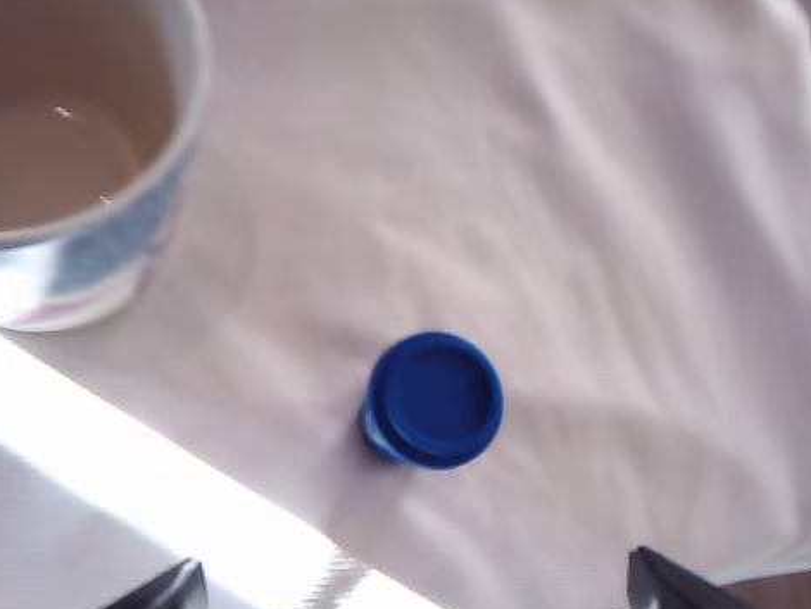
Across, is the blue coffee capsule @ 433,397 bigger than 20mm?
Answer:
Yes
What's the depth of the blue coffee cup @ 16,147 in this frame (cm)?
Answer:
Somewhere near 20.4cm.
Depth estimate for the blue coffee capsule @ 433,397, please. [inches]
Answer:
The blue coffee capsule @ 433,397 sits about 7.5in away.
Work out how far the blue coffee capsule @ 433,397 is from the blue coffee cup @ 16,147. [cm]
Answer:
12.7cm or so.
